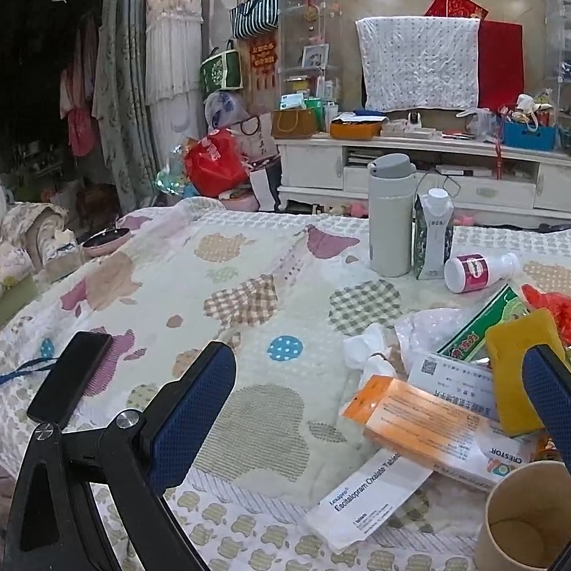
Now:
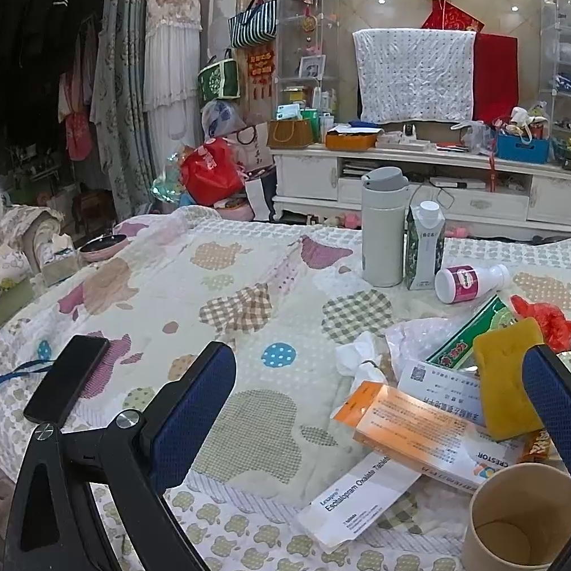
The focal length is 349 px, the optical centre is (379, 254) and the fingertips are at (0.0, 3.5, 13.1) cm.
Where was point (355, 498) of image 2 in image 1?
[365, 497]
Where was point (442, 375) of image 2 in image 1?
[453, 368]
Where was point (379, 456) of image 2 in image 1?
[389, 454]
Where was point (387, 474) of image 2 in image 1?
[398, 471]
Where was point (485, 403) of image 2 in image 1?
[497, 397]
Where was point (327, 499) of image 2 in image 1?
[336, 498]
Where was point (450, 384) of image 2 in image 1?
[461, 377]
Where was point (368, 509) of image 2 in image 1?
[378, 508]
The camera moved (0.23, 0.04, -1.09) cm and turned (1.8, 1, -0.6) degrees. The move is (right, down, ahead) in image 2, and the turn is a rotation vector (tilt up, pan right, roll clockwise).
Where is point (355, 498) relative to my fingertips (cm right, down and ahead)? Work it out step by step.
Match in image 1: (365, 497)
Lens distortion: too large to triangulate
Estimated depth ≈ 20.7 cm
Right of the camera ≈ -1.7 cm
Down from the camera ≈ 17.7 cm
Offset = (right, down, depth) - fingertips = (-1.7, 17.7, 20.7) - (0.0, 3.5, 13.1) = (-1.7, 14.2, 7.6) cm
Between the fingers? no
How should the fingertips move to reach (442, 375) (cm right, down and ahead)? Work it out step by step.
Match in image 1: (453, 368)
Lens distortion: small
Corrected for the turn = (453, 368) rotated by (-1.8, -1, 0.6) degrees = (446, 381)
Disparity in y = 381 - 375 = 6 px, too small to triangulate
Estimated depth ≈ 30.7 cm
Right of the camera ≈ 5.9 cm
Down from the camera ≈ 11.3 cm
Offset = (right, down, depth) - fingertips = (5.9, 11.3, 30.7) - (0.0, 3.5, 13.1) = (5.9, 7.8, 17.6) cm
Between the fingers? no
